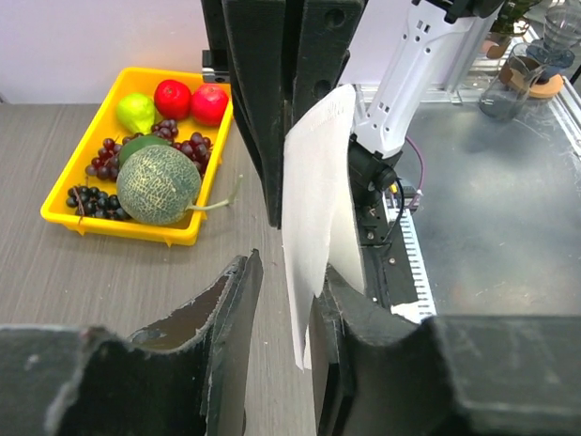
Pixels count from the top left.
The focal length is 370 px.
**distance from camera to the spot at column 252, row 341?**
20.8 in

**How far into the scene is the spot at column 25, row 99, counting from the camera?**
32.1 in

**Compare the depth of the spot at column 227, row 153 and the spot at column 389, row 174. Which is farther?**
The spot at column 227, row 153

